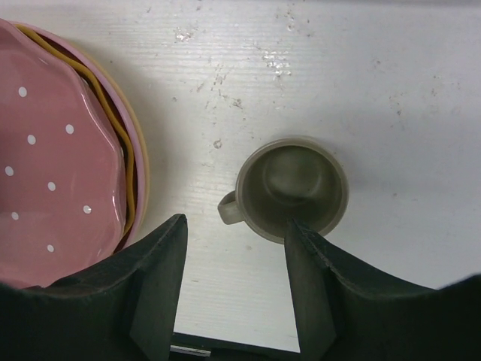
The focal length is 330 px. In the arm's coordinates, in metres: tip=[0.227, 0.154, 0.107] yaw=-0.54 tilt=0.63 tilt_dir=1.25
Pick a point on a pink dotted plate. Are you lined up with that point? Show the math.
Pink dotted plate: at (23, 148)
Going straight down, the gripper lands at: (252, 183)
Offset right in the picture: about -0.153 m
Offset up in the picture: about 0.020 m
Picture right, in the arm's axes = (cos(yaw), sin(yaw)) = (cos(-0.54), sin(-0.54)) = (0.858, -0.514)
Picture up, in the arm's axes = (-sin(yaw), cos(yaw)) = (0.514, 0.858)
Move = offset right * picture right + offset up * picture up = -0.153 * (0.858, -0.514) + 0.020 * (0.514, 0.858) = (-0.121, 0.096) m
Goal = tip + move = (0.227, 0.154) + (-0.121, 0.096) = (0.106, 0.250) m
Distance to move = sqrt((-0.121)^2 + 0.096^2) = 0.154 m
Lined up (within 0.02 m)? 0.154 >= 0.02, so no
